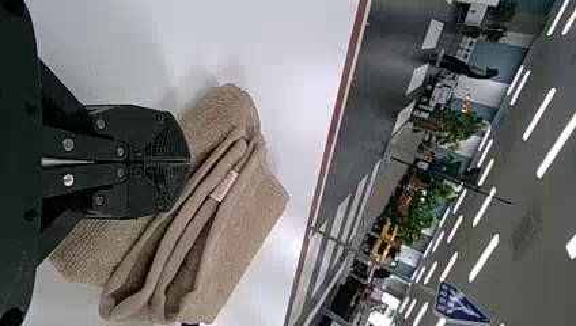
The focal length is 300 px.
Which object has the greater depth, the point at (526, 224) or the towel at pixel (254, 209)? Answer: The point at (526, 224)
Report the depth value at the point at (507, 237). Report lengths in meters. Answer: 5.31 m
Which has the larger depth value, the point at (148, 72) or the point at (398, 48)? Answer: The point at (398, 48)
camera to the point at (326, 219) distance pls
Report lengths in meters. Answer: 4.41 m
